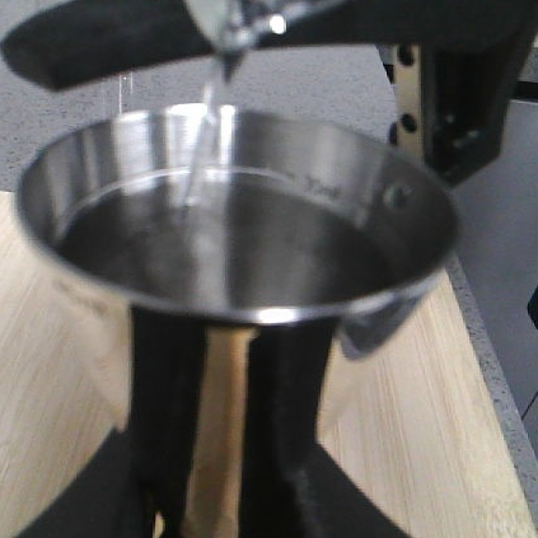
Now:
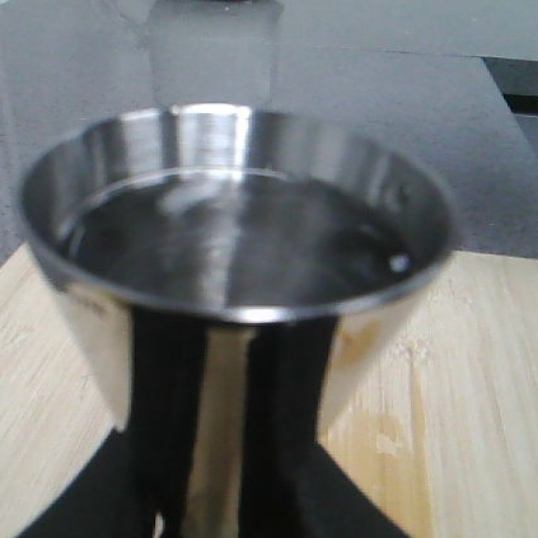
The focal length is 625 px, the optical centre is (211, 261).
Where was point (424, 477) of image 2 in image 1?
hidden
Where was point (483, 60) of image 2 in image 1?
hidden
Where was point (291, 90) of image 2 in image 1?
hidden
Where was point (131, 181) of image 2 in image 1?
moved
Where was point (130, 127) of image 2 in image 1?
moved
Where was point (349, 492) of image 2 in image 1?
on the gripper
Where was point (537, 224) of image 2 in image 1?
hidden
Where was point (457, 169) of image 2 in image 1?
hidden
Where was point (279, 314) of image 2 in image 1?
moved
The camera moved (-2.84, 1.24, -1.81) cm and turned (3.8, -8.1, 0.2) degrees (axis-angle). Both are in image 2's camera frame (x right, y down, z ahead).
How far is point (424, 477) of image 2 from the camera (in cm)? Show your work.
Match in image 1: hidden, so can't triangulate
Estimated depth: about 20.4 cm
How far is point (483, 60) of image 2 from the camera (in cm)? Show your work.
Match in image 1: hidden, so can't triangulate
Estimated depth: about 70.7 cm
